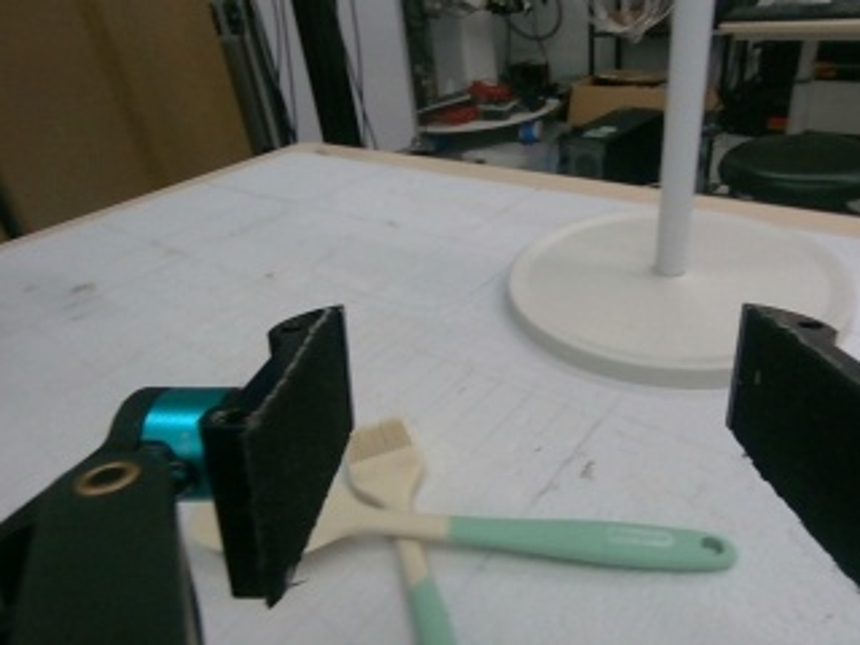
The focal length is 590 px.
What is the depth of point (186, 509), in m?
0.254
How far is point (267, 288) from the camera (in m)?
0.433
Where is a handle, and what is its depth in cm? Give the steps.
Pixel: (587, 541)
Edges: (450, 531), (734, 554)
Span in pixels = √((734 - 450)² + (554 - 531)²) = 285 px
Physical span ≈ 10.4 cm
Distance = focal length · physical span / span in pixels = 590 · 10.4 / 285 = 21.5 cm
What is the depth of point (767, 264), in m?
0.367
